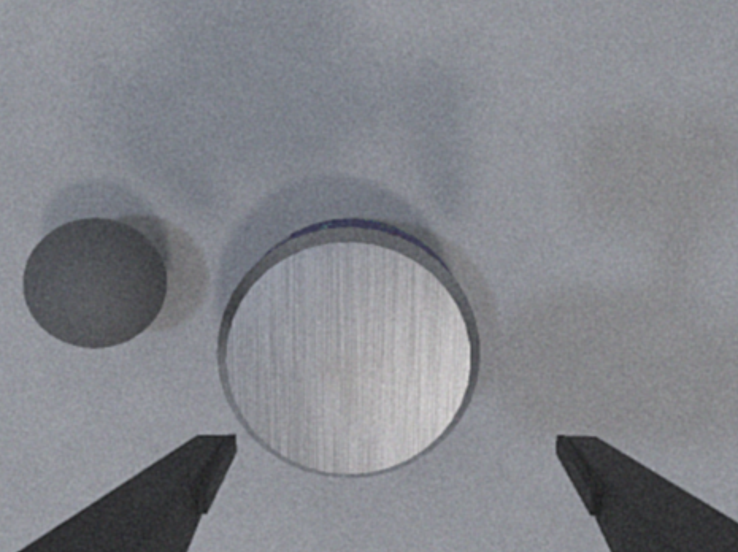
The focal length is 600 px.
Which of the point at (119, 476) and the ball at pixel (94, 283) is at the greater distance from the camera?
the point at (119, 476)
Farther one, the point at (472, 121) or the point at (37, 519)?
the point at (37, 519)
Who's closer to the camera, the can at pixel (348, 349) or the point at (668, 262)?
the can at pixel (348, 349)
